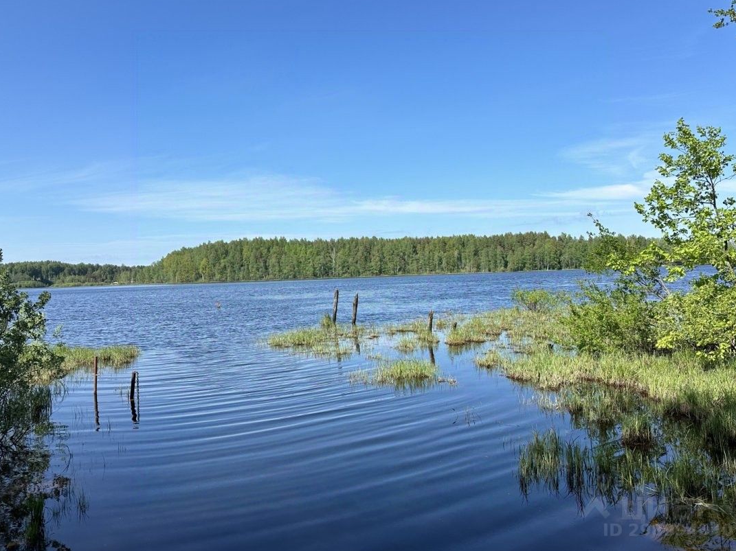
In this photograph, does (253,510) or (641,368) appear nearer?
(253,510)

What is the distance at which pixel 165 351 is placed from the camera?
3057 cm

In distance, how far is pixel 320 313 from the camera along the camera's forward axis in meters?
55.4

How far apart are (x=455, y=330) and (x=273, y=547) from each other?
24510mm

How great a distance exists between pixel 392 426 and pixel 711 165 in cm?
1172

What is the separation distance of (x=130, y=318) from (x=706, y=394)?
5625 centimetres

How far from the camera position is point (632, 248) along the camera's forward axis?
1833 centimetres

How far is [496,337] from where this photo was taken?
97.6 feet

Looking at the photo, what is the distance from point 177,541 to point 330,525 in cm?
216

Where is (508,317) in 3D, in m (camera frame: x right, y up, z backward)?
(10.10, -3.01, -38.46)

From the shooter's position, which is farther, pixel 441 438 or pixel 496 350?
pixel 496 350

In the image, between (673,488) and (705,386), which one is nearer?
(673,488)

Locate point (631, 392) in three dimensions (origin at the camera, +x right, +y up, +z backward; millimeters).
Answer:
(7203, -3216, -14687)

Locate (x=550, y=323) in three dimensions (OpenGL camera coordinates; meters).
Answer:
(11.28, -2.97, -33.11)

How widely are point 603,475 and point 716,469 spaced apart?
1.78 metres

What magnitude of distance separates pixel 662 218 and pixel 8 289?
56.9ft

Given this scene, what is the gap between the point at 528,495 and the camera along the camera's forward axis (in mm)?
8778

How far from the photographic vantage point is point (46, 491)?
9670 millimetres

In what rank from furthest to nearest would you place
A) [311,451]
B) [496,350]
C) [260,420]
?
[496,350] → [260,420] → [311,451]

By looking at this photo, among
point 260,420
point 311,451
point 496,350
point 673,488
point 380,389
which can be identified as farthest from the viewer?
point 496,350

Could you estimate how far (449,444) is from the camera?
38.6 ft

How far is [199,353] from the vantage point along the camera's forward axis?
29067 millimetres

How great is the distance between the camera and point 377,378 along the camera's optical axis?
760 inches
